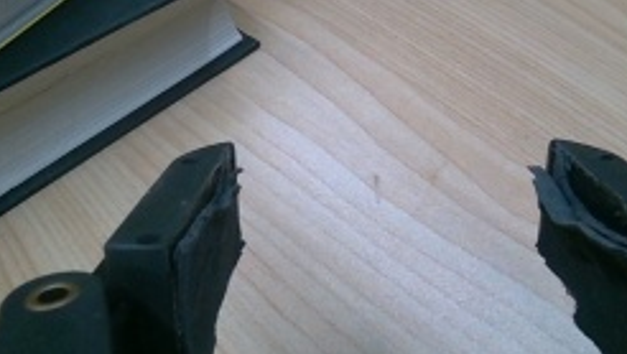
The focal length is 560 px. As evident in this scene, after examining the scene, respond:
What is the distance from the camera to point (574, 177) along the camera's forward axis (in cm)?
8.9

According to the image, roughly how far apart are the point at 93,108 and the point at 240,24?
2.55 inches

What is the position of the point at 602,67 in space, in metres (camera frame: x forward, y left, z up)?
(0.193, -0.105, 0.040)

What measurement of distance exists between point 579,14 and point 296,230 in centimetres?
14.6

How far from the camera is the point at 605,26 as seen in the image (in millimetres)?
205

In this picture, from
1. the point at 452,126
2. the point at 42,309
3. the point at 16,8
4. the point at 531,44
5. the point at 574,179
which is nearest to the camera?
the point at 42,309

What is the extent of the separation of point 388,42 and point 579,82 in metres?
0.07

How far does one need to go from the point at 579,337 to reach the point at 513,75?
9.2 cm

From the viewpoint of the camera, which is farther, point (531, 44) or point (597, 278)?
point (531, 44)

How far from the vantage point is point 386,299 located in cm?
14.5

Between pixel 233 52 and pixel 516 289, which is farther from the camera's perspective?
pixel 233 52

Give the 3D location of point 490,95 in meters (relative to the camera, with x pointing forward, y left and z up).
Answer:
(0.184, -0.061, 0.028)

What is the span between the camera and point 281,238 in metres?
0.15

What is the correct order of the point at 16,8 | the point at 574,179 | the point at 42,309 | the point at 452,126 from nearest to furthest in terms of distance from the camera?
the point at 42,309, the point at 574,179, the point at 16,8, the point at 452,126

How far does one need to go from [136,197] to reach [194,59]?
0.05 m

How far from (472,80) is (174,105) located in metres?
0.10

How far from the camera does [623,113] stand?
0.593 ft

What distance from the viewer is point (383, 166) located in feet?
0.55

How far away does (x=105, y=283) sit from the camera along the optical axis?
0.227 feet

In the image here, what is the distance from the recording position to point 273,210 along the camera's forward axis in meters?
0.16

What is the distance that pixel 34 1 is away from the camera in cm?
14.1

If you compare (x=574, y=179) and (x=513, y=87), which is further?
(x=513, y=87)

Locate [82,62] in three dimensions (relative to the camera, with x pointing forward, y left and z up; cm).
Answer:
(15.3, 6.3, 3.2)
